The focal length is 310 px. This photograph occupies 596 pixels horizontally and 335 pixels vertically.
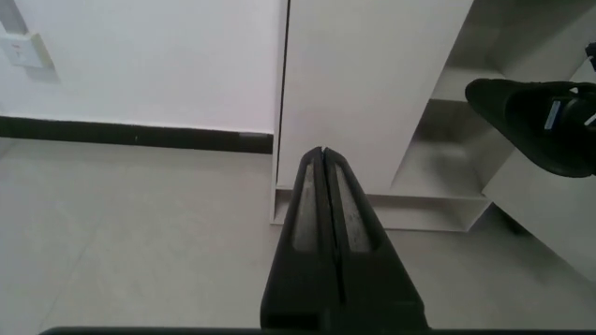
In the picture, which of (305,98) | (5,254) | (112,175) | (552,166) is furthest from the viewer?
(112,175)

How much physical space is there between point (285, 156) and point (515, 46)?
1.872 feet

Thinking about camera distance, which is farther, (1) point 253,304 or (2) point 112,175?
(2) point 112,175

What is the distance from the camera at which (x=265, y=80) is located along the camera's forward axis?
81.3 cm

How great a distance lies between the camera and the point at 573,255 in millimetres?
598

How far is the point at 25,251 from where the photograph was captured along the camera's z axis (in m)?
0.67

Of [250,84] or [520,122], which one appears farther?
[250,84]

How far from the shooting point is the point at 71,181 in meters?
0.81

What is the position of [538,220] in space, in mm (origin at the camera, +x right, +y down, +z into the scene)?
(519, 114, 644)

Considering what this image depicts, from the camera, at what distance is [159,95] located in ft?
2.72

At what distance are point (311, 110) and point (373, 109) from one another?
0.375 ft

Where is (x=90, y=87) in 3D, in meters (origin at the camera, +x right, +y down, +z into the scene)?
(-0.559, -0.215, 0.805)

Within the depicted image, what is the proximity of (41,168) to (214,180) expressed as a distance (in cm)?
47.1

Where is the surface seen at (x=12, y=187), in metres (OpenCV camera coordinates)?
(-0.744, 0.053, 0.775)

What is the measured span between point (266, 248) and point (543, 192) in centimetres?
61.9

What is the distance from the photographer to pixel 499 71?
71.2cm

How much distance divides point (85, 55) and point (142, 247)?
50.1cm

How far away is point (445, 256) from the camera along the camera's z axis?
796mm

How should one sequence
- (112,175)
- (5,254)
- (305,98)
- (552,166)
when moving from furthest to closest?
(112,175) → (5,254) → (305,98) → (552,166)

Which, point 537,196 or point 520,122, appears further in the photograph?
point 537,196

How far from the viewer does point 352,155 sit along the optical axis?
0.63 m

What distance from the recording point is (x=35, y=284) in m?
0.62

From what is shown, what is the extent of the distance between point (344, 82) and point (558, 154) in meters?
0.32
